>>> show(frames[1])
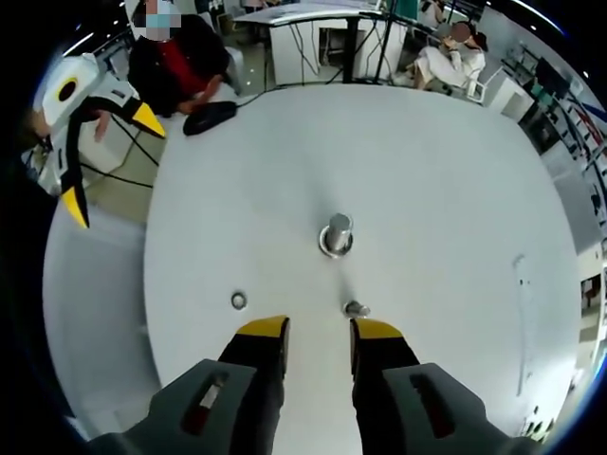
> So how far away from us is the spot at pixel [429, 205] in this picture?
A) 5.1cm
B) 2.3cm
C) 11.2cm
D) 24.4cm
D
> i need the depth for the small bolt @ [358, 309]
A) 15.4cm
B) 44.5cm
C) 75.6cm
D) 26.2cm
A
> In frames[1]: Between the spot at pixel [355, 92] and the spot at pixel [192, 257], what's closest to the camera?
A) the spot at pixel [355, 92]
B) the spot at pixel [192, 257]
B
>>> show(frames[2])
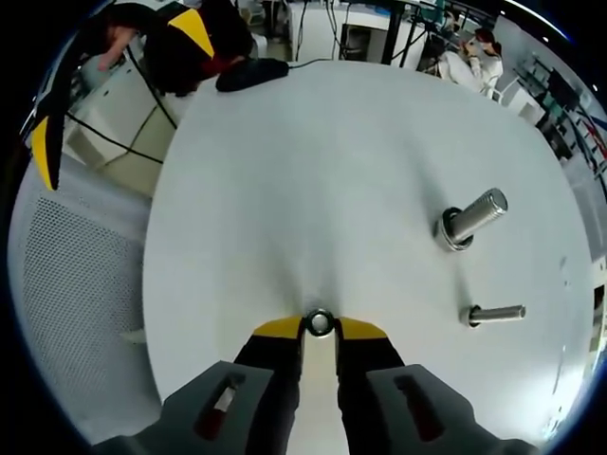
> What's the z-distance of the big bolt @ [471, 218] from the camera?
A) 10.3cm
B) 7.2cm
A
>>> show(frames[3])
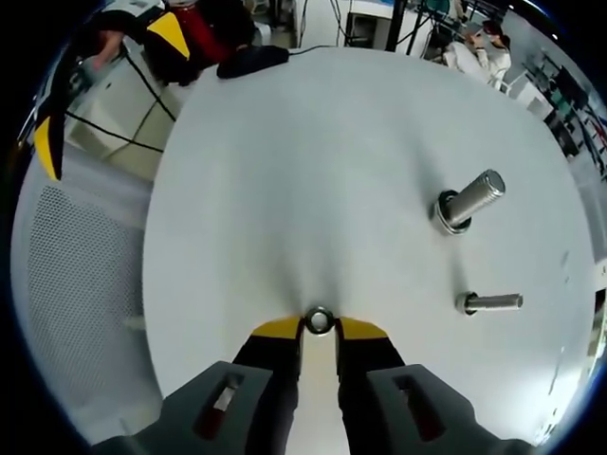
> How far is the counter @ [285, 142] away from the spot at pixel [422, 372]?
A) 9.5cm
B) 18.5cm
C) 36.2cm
B
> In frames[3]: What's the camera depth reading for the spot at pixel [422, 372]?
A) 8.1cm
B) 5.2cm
B
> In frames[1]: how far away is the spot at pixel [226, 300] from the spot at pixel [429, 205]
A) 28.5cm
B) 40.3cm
A
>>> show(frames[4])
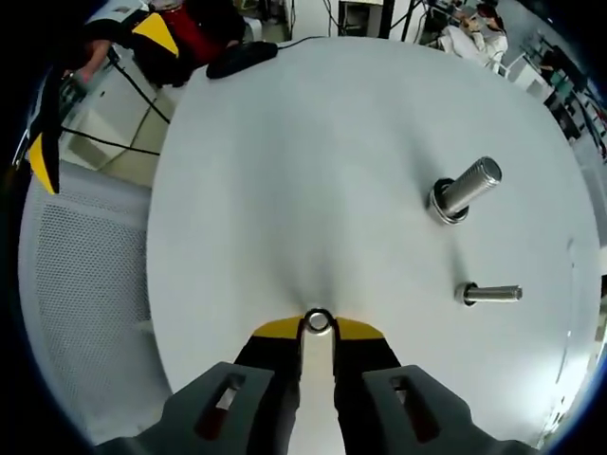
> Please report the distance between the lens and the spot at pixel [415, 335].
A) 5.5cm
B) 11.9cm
B
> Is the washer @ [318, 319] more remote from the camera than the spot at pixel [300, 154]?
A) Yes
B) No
B
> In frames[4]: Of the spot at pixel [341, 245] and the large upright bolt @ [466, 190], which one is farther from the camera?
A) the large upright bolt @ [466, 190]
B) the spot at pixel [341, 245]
B
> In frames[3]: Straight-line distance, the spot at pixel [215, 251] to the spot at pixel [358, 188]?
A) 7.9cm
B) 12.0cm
B
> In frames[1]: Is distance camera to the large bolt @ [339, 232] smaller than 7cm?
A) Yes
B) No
B
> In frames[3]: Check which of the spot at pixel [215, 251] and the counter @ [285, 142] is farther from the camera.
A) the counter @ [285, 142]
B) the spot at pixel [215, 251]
A
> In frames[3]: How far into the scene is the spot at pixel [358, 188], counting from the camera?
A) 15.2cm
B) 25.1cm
A
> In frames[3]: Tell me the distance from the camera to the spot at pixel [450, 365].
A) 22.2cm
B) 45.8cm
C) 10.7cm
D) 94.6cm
C
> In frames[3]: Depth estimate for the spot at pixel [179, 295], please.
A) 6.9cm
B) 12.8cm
B
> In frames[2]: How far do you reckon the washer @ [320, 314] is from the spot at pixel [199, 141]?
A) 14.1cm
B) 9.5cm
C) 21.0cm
C
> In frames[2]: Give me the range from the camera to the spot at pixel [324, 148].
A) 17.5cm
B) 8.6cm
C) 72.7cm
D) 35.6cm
A
